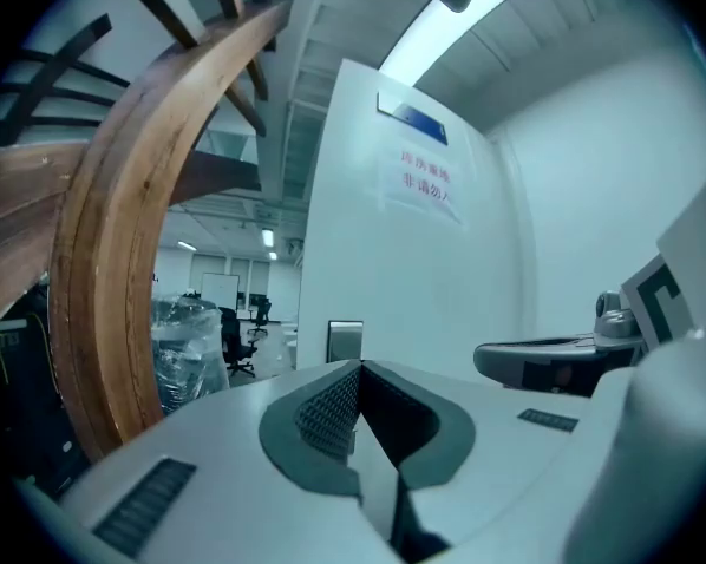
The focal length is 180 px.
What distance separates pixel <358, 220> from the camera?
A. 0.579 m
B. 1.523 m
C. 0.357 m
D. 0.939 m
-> C.
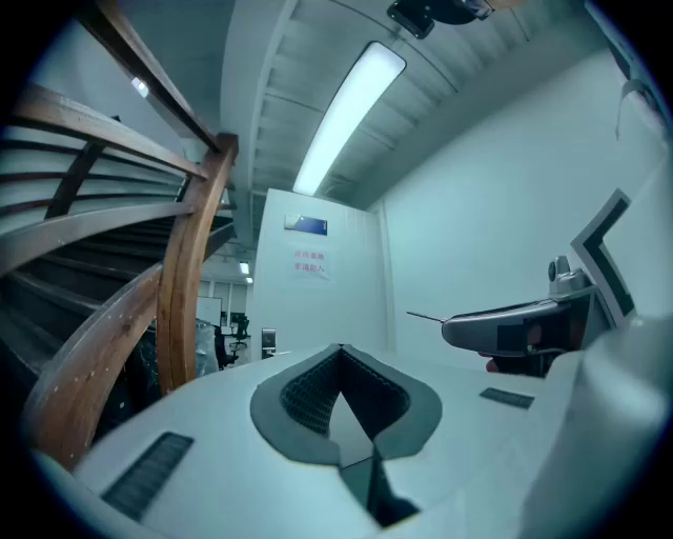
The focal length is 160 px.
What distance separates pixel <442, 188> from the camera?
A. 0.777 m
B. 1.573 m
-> A.
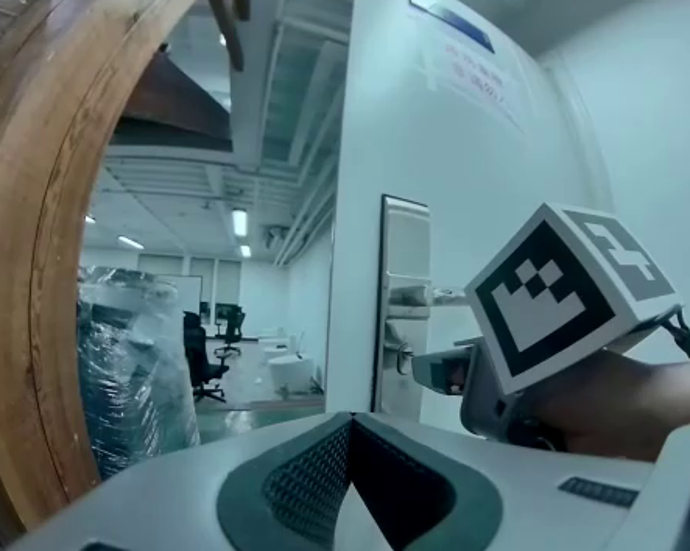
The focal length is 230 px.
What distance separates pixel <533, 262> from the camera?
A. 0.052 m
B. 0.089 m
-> B.
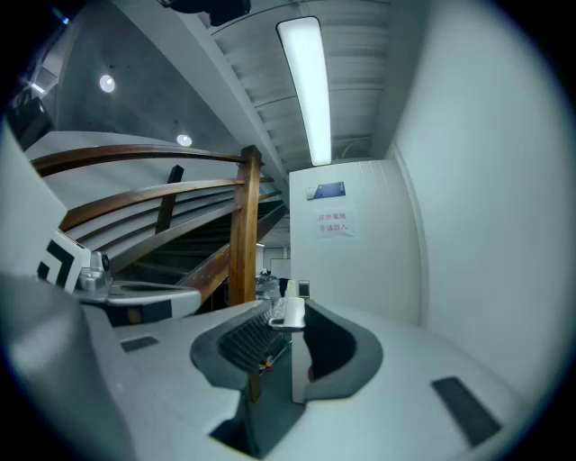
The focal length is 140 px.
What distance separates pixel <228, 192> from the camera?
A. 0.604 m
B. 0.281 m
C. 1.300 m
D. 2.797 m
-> D.
